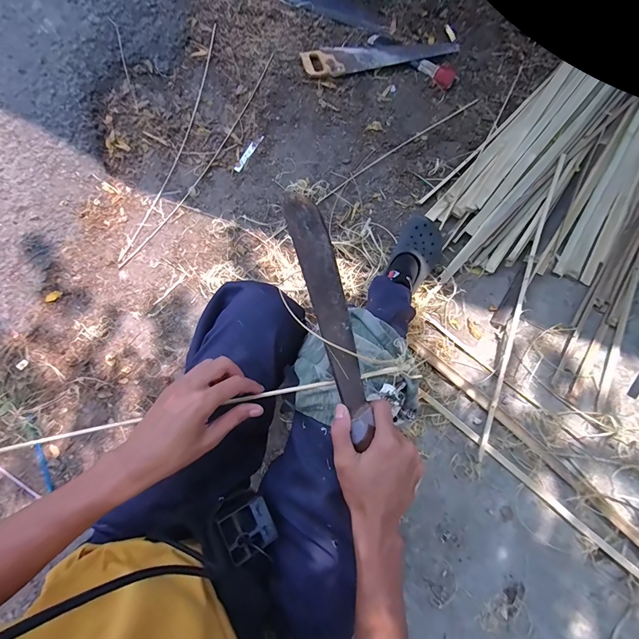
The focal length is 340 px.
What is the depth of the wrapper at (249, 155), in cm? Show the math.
Opposite edges: (260, 135), (235, 172)
Real size ≈ 13.9 cm
Size in pixels = sqrt((260 - 235)^2 + (172 - 135)^2) = 45 px
Depth = focal length * real size / size in pixels = 340 * 13.9 / 45 = 105.0 cm
